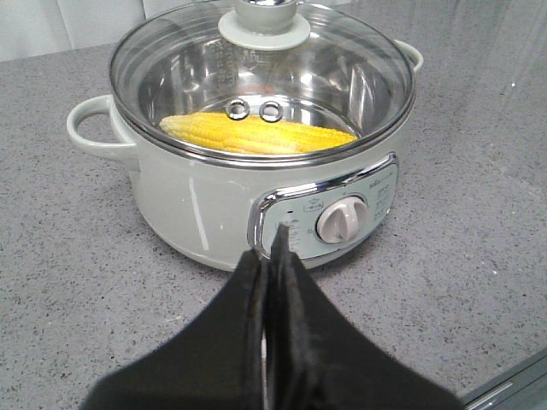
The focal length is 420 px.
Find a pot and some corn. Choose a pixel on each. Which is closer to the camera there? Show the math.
Pot: at (214, 188), depth ≈ 27.0 cm
Corn: at (249, 136), depth ≈ 34.6 cm
Compare the depths: 27.0 < 34.6
Closer to the camera: pot
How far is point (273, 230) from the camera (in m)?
0.281
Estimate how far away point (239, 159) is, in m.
0.255
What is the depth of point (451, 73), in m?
0.607
